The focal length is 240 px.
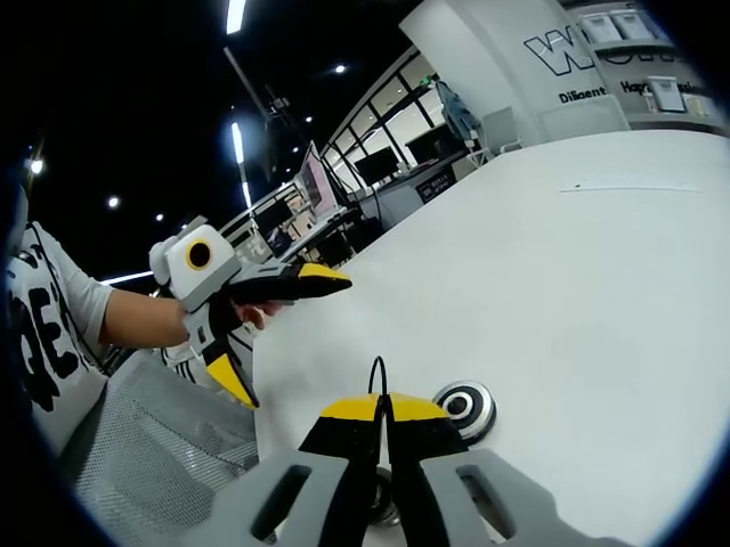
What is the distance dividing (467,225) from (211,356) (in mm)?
425

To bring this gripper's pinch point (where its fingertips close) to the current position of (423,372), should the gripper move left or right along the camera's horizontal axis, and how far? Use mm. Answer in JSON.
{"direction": "right", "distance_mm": 37}

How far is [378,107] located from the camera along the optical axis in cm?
336.3

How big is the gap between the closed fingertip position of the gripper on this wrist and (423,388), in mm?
66

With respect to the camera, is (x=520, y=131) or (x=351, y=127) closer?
(x=520, y=131)

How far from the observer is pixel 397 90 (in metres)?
2.899

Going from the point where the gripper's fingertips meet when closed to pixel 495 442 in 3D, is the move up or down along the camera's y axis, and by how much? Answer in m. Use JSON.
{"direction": "down", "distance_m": 0.035}

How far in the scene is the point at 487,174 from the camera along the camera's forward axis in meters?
0.666

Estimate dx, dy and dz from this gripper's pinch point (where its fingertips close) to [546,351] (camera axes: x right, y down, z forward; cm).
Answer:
(11.8, -1.1, 0.9)

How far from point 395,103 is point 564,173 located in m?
3.792

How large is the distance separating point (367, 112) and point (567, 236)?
4471 millimetres

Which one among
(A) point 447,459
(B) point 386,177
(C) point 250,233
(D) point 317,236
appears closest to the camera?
(A) point 447,459

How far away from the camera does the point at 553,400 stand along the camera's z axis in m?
0.103

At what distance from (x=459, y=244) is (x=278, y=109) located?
774mm

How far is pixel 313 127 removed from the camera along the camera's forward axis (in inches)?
148.34

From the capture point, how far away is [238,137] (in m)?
2.363

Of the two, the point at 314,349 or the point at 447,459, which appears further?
the point at 314,349

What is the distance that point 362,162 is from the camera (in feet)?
7.730

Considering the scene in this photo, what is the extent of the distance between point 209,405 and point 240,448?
0.239 feet

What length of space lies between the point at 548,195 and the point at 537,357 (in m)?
0.329

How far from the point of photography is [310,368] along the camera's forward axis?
291 millimetres

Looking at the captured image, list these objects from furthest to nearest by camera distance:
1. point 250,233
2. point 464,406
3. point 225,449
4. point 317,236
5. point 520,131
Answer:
point 250,233
point 520,131
point 317,236
point 225,449
point 464,406

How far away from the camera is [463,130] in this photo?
188.3 cm

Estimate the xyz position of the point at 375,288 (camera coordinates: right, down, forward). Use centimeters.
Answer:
(0.1, 1.5, 39.6)

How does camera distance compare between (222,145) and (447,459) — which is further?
(222,145)

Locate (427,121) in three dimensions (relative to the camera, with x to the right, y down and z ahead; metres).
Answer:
(0.770, -2.354, 2.973)

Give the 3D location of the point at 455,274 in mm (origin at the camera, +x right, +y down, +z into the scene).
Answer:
(102, -7, 295)
